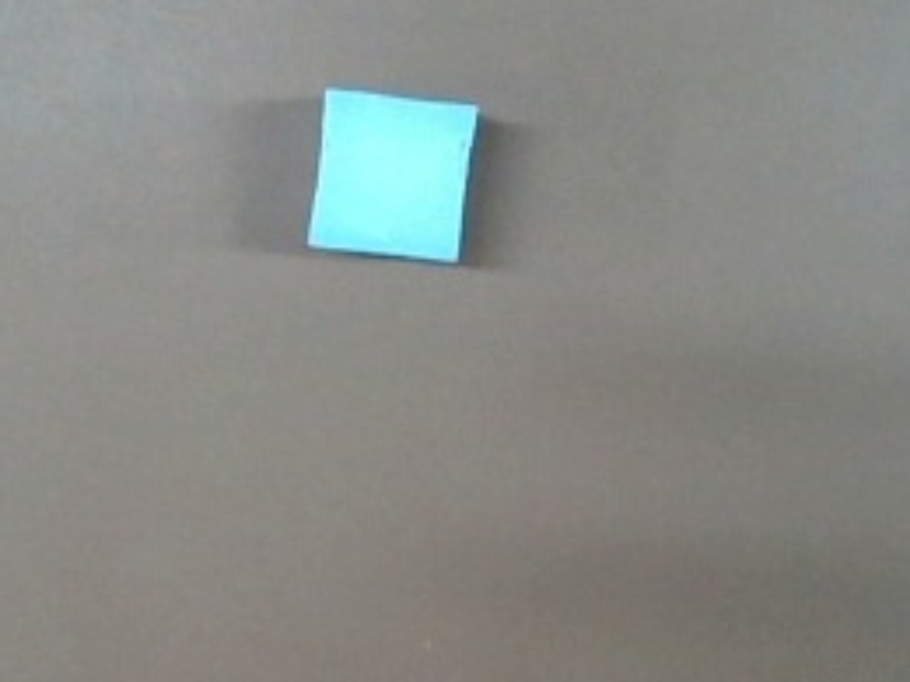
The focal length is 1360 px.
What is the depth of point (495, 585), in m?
0.623
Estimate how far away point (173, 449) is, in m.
0.617
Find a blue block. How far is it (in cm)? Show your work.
Location: (400, 155)
Endpoints: (384, 253), (402, 100)
Apparent size = √((402 - 384)² + (253 - 100)²) = 154 px
Real size ≈ 6.0 cm
Distance from the camera = focal length × real size / apparent size = 1360 × 6.0 / 154 = 53.0 cm
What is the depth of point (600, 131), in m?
0.586
